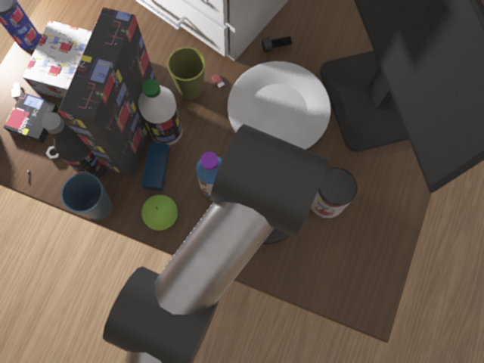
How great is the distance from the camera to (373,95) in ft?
3.329

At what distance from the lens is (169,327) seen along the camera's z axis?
54.8cm

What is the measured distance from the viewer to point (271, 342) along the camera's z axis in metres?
1.503

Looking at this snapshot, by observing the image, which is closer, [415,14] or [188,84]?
[415,14]

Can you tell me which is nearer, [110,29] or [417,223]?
[110,29]

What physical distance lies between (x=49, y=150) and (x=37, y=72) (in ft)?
0.537

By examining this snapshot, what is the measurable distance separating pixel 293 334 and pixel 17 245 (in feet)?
3.170

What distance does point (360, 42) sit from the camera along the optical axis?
1070 mm

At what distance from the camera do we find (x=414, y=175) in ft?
3.216

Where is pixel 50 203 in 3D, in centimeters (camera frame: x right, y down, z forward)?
(-38.8, 4.4, 95.1)

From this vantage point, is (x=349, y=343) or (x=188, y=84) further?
(x=349, y=343)

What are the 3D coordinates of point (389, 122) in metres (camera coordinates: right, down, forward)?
(0.314, -0.127, 1.003)

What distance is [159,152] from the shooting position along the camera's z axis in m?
0.954

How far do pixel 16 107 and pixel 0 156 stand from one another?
0.108 metres

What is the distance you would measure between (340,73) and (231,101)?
251 mm

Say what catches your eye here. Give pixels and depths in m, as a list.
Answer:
- monitor (419,82): 0.790 m
- cup (86,196): 0.932 m

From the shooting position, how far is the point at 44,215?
160.8 centimetres

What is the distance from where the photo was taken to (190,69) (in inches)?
39.60
